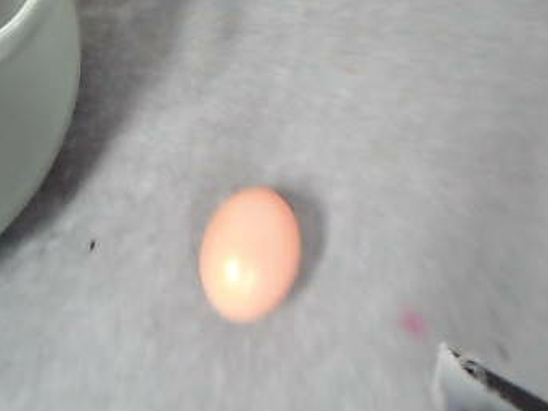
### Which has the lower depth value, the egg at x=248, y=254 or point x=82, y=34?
Depth-wise, of the egg at x=248, y=254 and point x=82, y=34, the nearer is the egg at x=248, y=254.

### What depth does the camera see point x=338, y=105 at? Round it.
Point x=338, y=105 is at a depth of 0.36 meters.

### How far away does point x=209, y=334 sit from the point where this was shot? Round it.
Relative to the camera, point x=209, y=334 sits at a depth of 0.33 meters.

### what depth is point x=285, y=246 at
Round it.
Relative to the camera, point x=285, y=246 sits at a depth of 0.31 meters.

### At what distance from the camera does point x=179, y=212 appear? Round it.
The depth of point x=179, y=212 is 0.35 meters.

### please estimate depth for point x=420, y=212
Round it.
Point x=420, y=212 has a depth from the camera of 0.33 meters.

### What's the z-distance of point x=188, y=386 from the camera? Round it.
The camera depth at point x=188, y=386 is 0.32 meters.

